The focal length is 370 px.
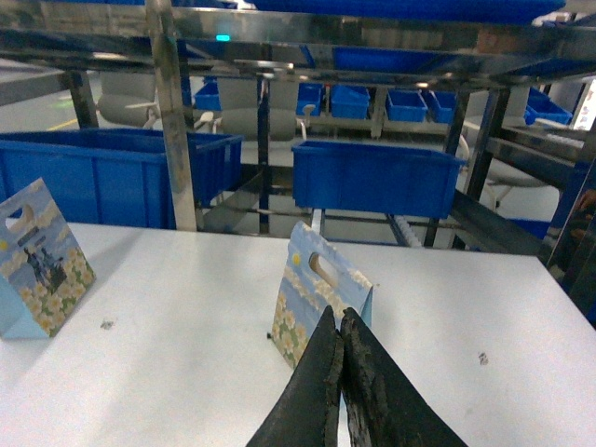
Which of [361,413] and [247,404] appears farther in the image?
[247,404]

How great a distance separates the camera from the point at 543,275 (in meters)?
0.63

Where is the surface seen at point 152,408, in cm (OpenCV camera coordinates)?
(-15.7, 18.3, 38.1)

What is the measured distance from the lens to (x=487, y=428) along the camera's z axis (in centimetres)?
38.1

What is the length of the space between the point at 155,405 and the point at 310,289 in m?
0.20

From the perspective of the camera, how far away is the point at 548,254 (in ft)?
2.23

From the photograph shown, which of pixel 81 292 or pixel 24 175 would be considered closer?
pixel 81 292

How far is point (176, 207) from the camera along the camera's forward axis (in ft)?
2.13

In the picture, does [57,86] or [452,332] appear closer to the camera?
[452,332]

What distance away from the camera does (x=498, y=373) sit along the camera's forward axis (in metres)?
0.44

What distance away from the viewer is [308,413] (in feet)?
0.21

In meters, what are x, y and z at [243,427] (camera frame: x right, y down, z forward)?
(-0.061, 0.195, 0.367)

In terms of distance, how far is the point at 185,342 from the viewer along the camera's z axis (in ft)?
1.49

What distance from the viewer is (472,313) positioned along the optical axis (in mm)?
535

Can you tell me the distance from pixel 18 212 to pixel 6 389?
190mm

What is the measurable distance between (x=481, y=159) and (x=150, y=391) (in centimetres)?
116.9

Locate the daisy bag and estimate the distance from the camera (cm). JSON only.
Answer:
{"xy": [317, 293], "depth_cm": 37.3}

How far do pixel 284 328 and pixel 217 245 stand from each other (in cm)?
26.6

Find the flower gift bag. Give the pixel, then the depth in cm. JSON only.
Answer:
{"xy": [41, 256], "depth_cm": 44.8}
